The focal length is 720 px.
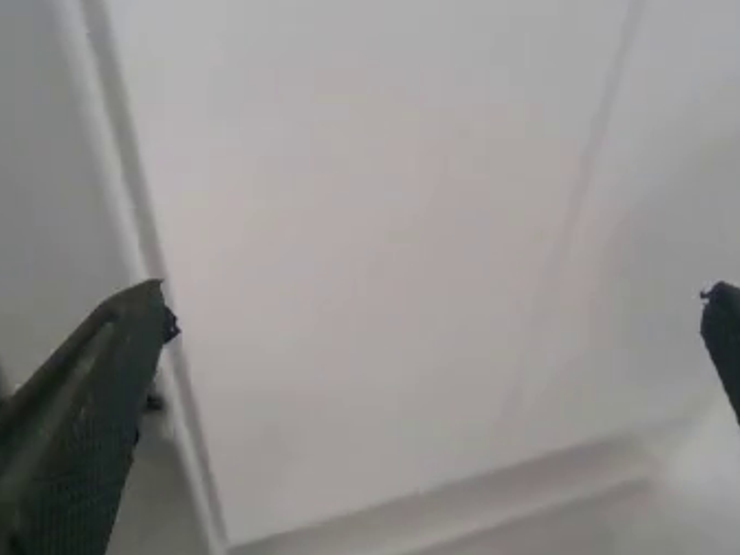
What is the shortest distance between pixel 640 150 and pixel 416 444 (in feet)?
0.881

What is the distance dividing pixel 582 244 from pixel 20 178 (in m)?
0.421

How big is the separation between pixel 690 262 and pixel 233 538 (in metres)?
0.401

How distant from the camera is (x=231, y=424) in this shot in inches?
17.61

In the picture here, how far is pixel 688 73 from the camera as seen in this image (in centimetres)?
37.8

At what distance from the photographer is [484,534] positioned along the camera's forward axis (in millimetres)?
721

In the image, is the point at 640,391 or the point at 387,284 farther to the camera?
the point at 640,391

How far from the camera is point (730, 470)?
30.74 inches

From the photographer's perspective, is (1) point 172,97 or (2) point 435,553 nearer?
(1) point 172,97

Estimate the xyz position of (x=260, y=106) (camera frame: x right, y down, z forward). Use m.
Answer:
(-0.045, -0.070, 0.302)

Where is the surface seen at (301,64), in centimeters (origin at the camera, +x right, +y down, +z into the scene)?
(-2.7, -8.4, 29.4)

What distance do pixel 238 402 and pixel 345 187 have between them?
16.1 cm

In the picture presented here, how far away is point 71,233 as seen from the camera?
2.001 ft

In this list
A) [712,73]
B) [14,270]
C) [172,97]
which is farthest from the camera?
[14,270]

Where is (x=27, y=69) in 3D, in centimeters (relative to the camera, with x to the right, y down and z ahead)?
(-23.6, -14.3, 51.1)

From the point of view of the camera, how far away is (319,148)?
32.7 centimetres

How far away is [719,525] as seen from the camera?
0.736 meters

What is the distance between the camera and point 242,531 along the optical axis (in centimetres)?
54.9

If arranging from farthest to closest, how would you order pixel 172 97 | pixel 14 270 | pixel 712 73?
pixel 14 270 > pixel 712 73 > pixel 172 97

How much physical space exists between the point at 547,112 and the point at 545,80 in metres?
0.020

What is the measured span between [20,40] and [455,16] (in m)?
0.336

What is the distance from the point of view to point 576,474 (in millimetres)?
739

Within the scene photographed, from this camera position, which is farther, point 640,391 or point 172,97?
point 640,391
